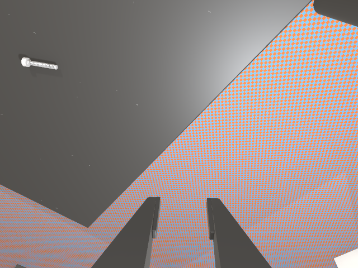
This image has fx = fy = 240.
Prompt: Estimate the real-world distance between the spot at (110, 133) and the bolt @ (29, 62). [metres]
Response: 0.139 metres

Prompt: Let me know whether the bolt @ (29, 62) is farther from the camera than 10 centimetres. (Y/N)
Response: Y

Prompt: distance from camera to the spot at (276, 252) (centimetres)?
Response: 172.0 centimetres

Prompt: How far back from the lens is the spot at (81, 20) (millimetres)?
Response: 283 millimetres

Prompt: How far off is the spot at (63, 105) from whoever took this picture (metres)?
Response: 0.349 metres

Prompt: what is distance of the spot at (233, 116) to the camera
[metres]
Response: 1.156 metres

